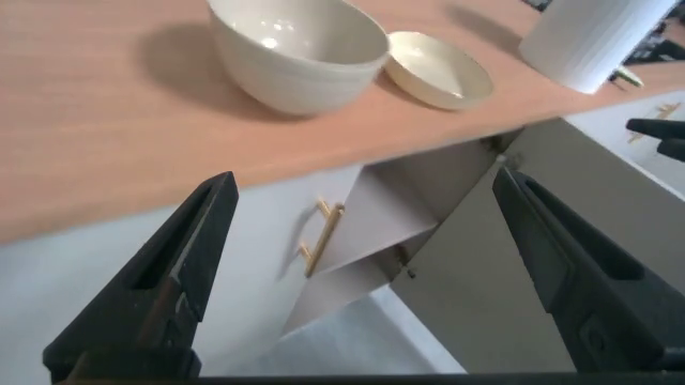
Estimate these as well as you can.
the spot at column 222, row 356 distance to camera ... 63cm
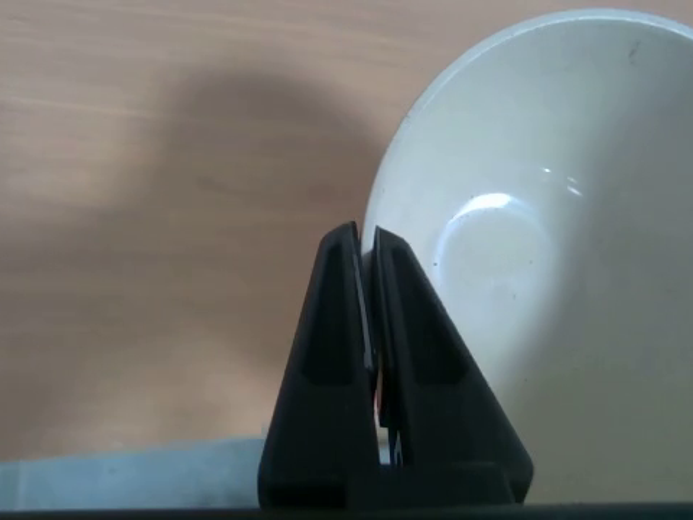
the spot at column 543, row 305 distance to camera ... 19cm
